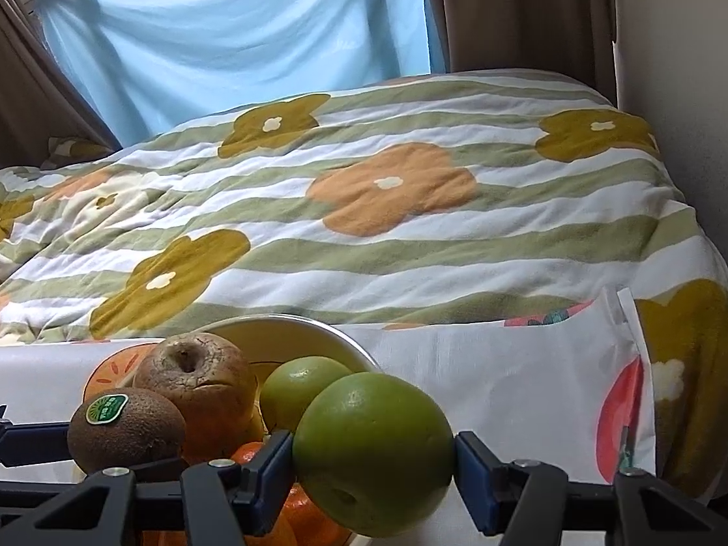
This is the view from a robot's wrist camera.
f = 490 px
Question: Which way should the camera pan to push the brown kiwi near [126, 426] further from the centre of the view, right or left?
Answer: Right.

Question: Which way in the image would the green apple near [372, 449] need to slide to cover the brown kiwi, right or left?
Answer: Left.

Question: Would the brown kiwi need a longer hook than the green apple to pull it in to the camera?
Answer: Yes.

